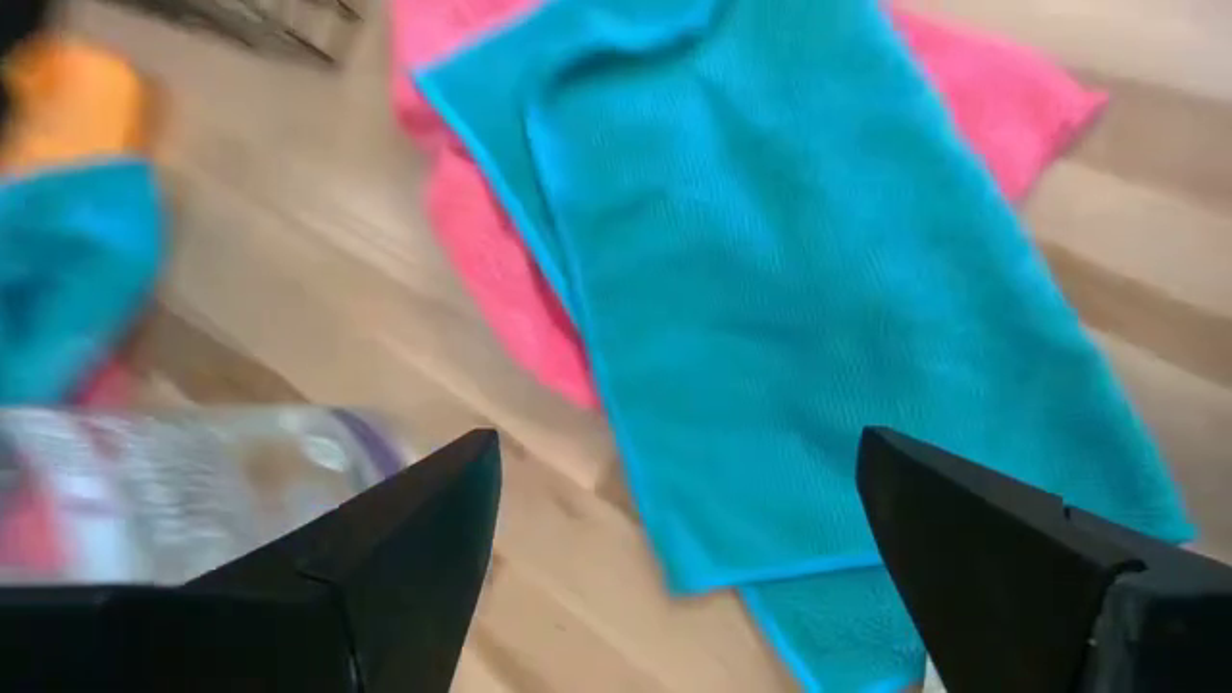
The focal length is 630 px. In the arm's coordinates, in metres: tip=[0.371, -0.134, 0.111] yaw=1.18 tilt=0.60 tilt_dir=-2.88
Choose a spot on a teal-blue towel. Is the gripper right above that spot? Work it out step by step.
Teal-blue towel: at (809, 289)
Going straight down, the gripper lands at: (782, 438)
Error right in the picture ≈ 0.011 m
Error up in the picture ≈ 0.046 m
Picture right, in the arm's axes = (cos(yaw), sin(yaw)) = (cos(1.18), sin(1.18)) = (0.381, 0.925)
Picture up, in the arm's axes = (-sin(yaw), cos(yaw)) = (-0.925, 0.381)
Move = error right × picture right + error up × picture up = 0.011 × (0.381, 0.925) + 0.046 × (-0.925, 0.381) = (-0.038, 0.028) m
New position = tip + move = (0.371, -0.134) + (-0.038, 0.028) = (0.333, -0.106) m
Distance to move = √((-0.038)² + 0.028²) = 0.047 m
Lined up (within 0.02 m)? 0.047 ≥ 0.02, so no
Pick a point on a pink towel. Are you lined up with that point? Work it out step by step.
Pink towel: at (489, 270)
Going straight down, the gripper lands at: (782, 438)
Error right in the picture ≈ -0.105 m
Error up in the picture ≈ 0.061 m
Picture right, in the arm's axes = (cos(yaw), sin(yaw)) = (cos(1.18), sin(1.18)) = (0.381, 0.925)
Picture up, in the arm's axes = (-sin(yaw), cos(yaw)) = (-0.925, 0.381)
Move = error right × picture right + error up × picture up = -0.105 × (0.381, 0.925) + 0.061 × (-0.925, 0.381) = (-0.096, -0.074) m
New position = tip + move = (0.371, -0.134) + (-0.096, -0.074) = (0.275, -0.208) m
Distance to move = √((-0.096)² + (-0.074)²) = 0.121 m
Lined up (within 0.02 m)? 0.121 ≥ 0.02, so no
